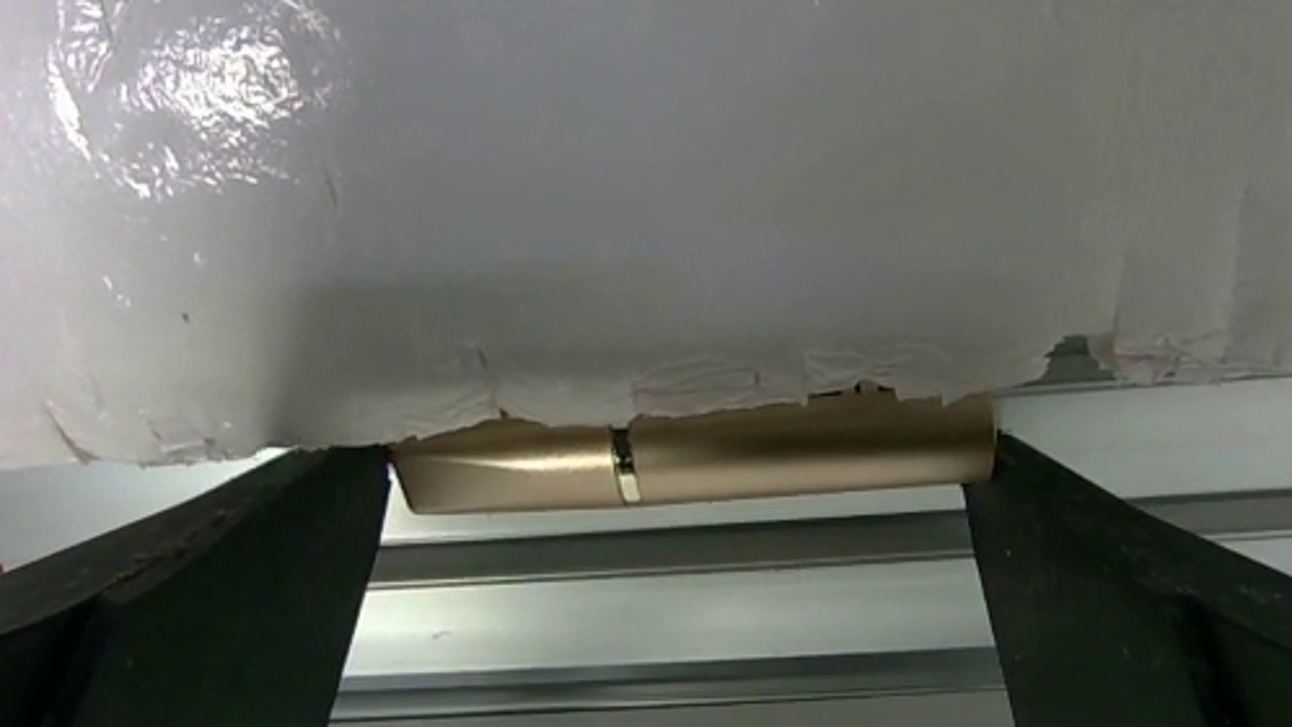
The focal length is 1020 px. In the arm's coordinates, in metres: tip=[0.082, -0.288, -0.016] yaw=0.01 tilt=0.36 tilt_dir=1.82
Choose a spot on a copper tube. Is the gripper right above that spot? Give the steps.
Copper tube: pixel (853, 441)
Spot straight below the gripper: (675, 450)
Offset right in the image ≈ 0.025 m
Offset up in the image ≈ 0.015 m
Image right, in the arm's axes = (cos(yaw), sin(yaw)) = (cos(0.01), sin(0.01)) = (1.000, 0.010)
Image up, in the arm's axes = (-sin(yaw), cos(yaw)) = (-0.010, 1.000)
Move = offset right * image right + offset up * image up = 0.025 * (1.000, 0.010) + 0.015 * (-0.010, 1.000) = (0.025, 0.015) m
New position = tip + move = (0.082, -0.288) + (0.025, 0.015) = (0.107, -0.273) m
Distance to move = sqrt(0.025^2 + 0.015^2) = 0.029 m
Lined up (within 0.02 m)? 0.029 >= 0.02, so no
